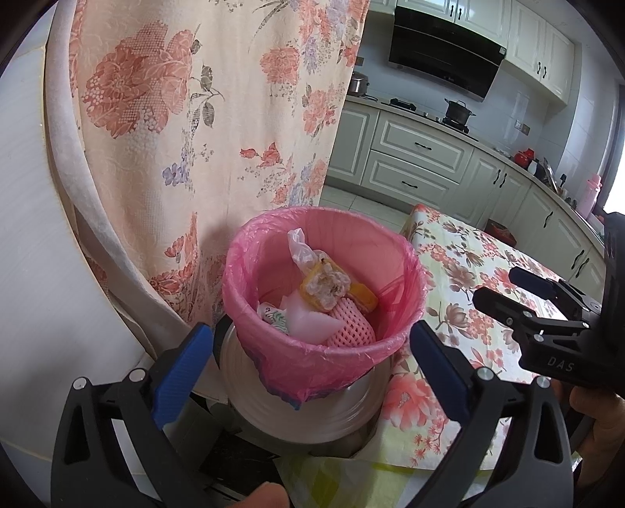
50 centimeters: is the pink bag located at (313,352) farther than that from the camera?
No.

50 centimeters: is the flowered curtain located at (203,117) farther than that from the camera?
No.

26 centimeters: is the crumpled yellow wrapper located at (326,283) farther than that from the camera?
Yes.

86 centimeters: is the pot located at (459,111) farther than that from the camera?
Yes.

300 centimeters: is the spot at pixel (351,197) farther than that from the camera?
No.

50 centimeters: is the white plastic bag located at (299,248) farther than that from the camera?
No.

